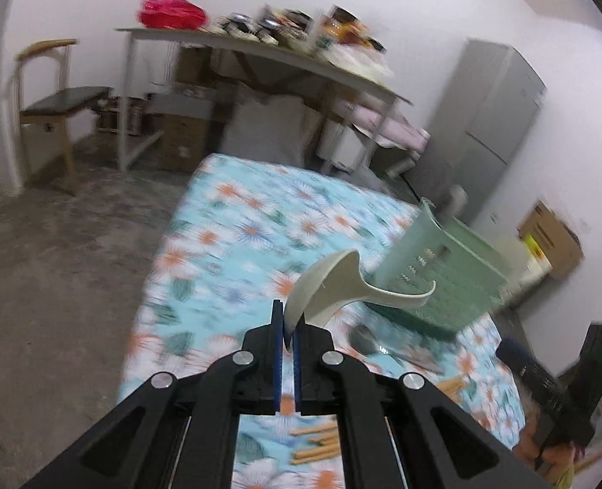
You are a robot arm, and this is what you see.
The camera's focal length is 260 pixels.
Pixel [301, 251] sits 13.5 in from the camera.
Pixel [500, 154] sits 63.9 in from the camera.
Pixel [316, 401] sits 2.6 in from the camera.
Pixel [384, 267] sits 12.6 in from the camera.
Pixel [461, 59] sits 61.1 in from the camera.
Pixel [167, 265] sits 10.5 in from the camera.
